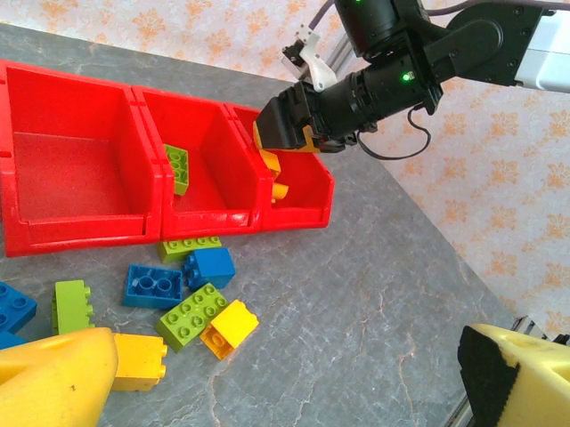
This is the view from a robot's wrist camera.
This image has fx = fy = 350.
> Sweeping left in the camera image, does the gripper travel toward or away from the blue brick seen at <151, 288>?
toward
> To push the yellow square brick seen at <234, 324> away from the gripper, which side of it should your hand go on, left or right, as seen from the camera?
right
